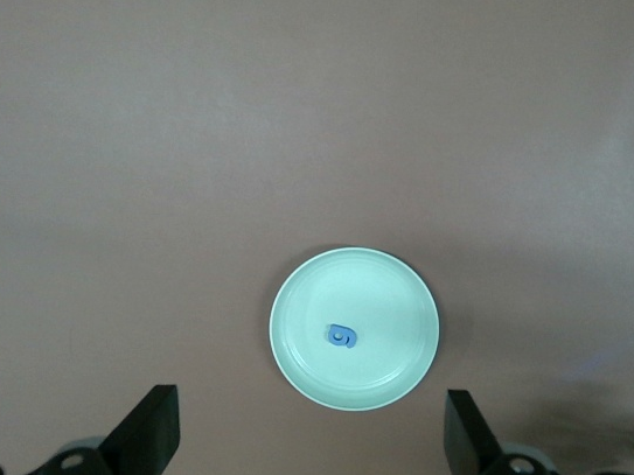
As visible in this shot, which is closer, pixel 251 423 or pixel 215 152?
pixel 215 152

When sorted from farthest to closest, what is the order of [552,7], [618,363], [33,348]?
[33,348], [618,363], [552,7]

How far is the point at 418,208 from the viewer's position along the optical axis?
536 millimetres

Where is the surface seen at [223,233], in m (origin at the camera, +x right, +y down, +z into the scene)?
(-0.112, -0.004, 0.553)

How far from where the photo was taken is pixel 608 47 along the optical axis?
0.503 meters

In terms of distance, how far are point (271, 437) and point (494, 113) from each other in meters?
0.485

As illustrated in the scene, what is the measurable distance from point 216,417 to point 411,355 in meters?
0.261

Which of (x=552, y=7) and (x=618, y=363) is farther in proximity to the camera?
(x=618, y=363)

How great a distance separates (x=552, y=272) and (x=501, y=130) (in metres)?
0.184

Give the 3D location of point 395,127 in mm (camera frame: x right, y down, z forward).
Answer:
(92, -129, 527)

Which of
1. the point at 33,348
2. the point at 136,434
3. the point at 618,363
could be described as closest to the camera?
the point at 136,434

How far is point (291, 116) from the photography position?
1.747ft

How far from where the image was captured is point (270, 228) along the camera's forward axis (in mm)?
549

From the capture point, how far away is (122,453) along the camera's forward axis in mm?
116

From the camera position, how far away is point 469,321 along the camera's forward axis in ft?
1.796

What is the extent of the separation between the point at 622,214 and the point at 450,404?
0.508 metres

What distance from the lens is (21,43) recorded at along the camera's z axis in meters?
0.541

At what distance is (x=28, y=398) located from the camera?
23.36 inches

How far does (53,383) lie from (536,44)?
2.367ft

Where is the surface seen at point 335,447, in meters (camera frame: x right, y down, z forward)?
(0.024, 0.270, 0.577)

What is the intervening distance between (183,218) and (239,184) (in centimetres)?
8.0

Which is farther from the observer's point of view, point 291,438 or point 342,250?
point 291,438

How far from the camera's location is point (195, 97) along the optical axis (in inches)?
21.13
